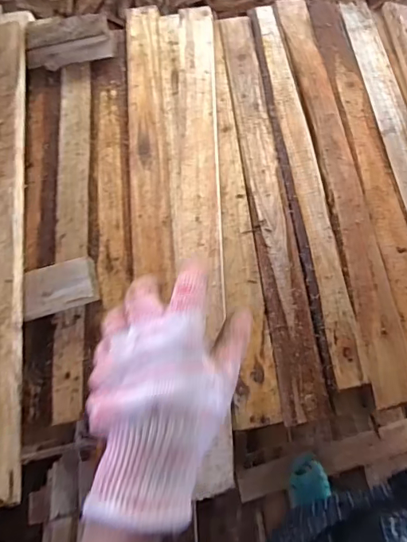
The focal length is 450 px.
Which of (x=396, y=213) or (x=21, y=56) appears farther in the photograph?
(x=21, y=56)

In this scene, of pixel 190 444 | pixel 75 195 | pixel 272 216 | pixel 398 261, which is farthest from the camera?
pixel 75 195

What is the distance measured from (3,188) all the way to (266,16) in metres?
0.38

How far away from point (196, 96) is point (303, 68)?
0.461 ft

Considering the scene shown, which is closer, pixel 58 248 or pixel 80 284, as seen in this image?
pixel 80 284

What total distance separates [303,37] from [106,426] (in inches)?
19.10

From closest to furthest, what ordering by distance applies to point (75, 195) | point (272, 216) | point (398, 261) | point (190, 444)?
point (190, 444)
point (398, 261)
point (272, 216)
point (75, 195)

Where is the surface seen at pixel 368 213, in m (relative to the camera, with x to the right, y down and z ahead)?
(0.174, -0.060, 0.449)

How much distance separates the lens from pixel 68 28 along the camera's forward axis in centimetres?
57.7

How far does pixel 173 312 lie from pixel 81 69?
386 millimetres

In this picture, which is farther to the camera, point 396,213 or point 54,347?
point 54,347

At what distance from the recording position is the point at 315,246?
1.488 ft

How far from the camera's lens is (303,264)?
45.1cm

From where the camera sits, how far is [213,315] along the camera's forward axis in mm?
438

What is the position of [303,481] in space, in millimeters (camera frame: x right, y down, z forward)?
(283, 538, 1283)

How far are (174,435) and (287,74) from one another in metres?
0.42

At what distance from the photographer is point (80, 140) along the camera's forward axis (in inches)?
22.04

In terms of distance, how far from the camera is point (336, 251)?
1.465 feet

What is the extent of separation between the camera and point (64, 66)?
0.59 metres

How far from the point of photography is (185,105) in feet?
1.72

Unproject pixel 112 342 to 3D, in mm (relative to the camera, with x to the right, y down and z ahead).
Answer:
(-60, 47, 380)

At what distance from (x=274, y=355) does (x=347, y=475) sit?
3.511 ft

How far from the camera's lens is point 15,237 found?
1.584 ft
